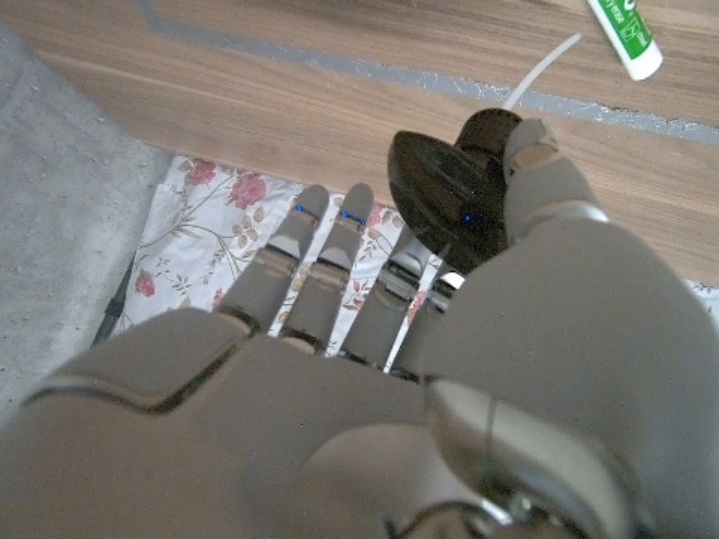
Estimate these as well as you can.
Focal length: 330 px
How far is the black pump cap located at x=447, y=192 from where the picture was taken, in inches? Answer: Approx. 4.8 inches
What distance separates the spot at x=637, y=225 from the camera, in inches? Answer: Approx. 15.3 inches
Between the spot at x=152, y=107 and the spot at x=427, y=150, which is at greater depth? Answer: The spot at x=152, y=107
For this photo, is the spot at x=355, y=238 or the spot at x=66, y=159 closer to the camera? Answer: The spot at x=355, y=238
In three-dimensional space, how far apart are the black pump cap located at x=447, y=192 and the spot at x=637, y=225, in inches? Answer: Approx. 16.1 inches
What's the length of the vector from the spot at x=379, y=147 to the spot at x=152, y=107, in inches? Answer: Approx. 12.6 inches
